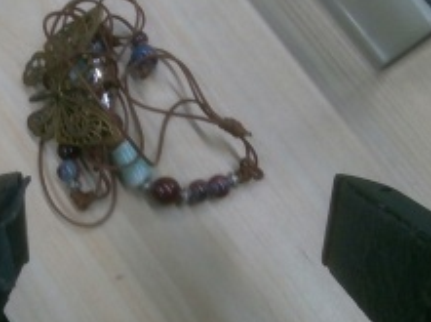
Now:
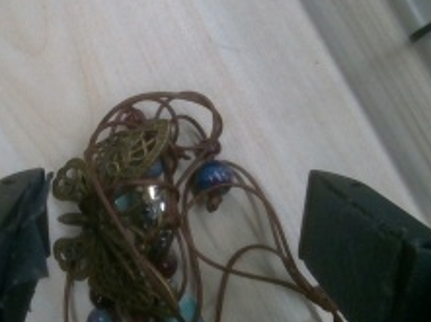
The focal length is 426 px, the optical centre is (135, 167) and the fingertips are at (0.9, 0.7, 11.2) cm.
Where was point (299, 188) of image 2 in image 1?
[211, 63]
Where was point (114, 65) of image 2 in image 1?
out of view
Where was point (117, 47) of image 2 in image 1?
out of view
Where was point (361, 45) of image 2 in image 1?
out of view
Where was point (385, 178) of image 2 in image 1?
[276, 51]
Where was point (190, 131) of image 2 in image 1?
[122, 28]
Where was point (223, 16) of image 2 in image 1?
out of view
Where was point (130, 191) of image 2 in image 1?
[78, 59]
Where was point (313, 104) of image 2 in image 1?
[214, 5]
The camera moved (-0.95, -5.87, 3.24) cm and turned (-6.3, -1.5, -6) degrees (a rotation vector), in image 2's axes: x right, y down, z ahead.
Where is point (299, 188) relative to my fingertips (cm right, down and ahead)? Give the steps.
In image 1: (211, 63)
Lens distortion: small
Corrected for the turn = (211, 63) rotated by (6.3, 1.5, 6) degrees = (239, 21)
Shift in y = 21 - 188 = -167 px
Pixels from centre = 21 - 167 = -146 px
Depth = (focal length * move down - pixels from centre * move ahead) / shift = (426 * (-5.87) - (-146) * 3.24) / (-167) = (-2500.62 - (-473.04)) / (-167) = -2027.58 / (-167) = 12.1 cm
Right of the camera = (x - centre x) * depth / focal length = (299 - 135) * 12.1 / 426 = 4.7 cm
Down from the camera = (y - centre y) * depth / focal length = (188 - 167) * 12.1 / 426 = 0.6 cm
Offset = (right, down, depth) - fingertips = (4.7, 0.6, 12.1) - (0.9, 0.7, 11.2) = (3.8, -0.1, 0.9) cm
Between the fingers? maybe
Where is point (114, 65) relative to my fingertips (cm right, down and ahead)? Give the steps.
In image 1: out of view, so can't triangulate
Depth ≈ 12.6 cm
Right of the camera = (x - centre x) * depth / focal length = (114 - 135) * 12.6 / 426 = -0.6 cm
Down from the camera = (y - centre y) * depth / focal length = (65 - 167) * 12.6 / 426 = -3.0 cm
Offset = (right, down, depth) - fingertips = (-0.6, -3.0, 12.6) - (0.9, 0.7, 11.2) = (-1.5, -3.7, 1.4) cm
Between the fingers? no
